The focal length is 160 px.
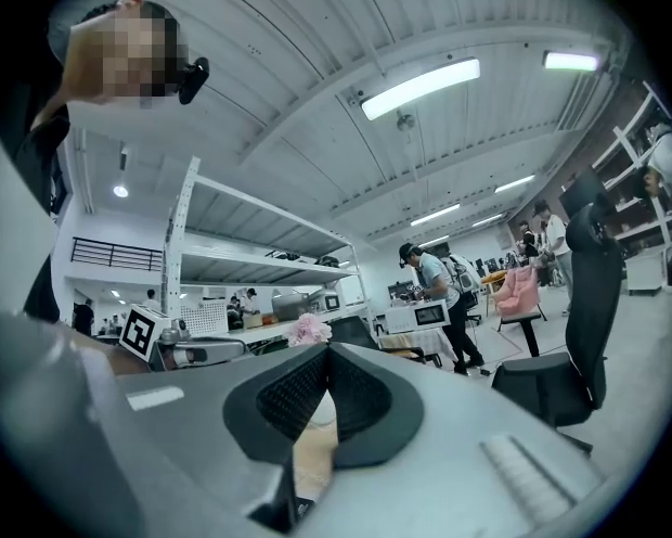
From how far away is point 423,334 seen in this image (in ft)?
4.618

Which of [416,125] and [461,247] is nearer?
[416,125]

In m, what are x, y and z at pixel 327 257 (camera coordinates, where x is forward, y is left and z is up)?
(2.100, 0.105, 0.147)

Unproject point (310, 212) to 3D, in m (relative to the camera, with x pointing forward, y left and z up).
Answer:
(3.074, 0.493, 1.110)

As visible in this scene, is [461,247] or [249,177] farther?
[461,247]

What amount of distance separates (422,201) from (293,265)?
363.8cm

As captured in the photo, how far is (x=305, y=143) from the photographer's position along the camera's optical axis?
163.8cm

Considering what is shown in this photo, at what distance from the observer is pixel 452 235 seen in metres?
4.603

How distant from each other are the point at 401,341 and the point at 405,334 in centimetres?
7.7

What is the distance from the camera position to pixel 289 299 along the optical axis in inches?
60.90

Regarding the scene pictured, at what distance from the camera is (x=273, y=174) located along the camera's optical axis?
1.965 metres

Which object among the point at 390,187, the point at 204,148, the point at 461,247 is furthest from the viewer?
the point at 461,247

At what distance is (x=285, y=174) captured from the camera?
79.93 inches

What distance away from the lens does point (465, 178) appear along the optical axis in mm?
2740

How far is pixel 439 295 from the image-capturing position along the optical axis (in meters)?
1.440

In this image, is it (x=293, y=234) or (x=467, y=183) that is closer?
(x=293, y=234)

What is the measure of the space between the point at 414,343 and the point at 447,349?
309 millimetres

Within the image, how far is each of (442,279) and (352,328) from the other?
0.947 metres

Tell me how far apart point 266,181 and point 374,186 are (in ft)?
5.995

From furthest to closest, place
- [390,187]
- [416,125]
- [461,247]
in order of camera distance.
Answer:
1. [461,247]
2. [390,187]
3. [416,125]

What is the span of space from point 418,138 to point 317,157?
1.443 m

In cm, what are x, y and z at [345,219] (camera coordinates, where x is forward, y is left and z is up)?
(369.0, -21.6, 113.6)

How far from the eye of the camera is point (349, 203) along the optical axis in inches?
117.54
